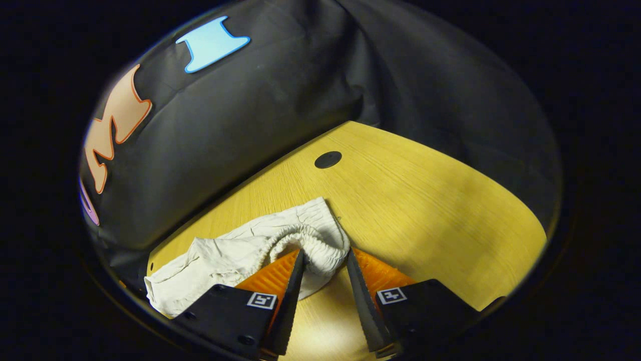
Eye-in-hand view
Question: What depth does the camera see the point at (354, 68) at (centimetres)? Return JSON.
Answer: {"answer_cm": 34.8}

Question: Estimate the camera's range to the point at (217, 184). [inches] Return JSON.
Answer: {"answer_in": 13.3}

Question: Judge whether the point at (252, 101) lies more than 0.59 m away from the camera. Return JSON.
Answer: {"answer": false}

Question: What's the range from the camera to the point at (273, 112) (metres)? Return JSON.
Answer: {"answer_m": 0.312}

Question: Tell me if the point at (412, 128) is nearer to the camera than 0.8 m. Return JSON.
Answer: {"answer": true}

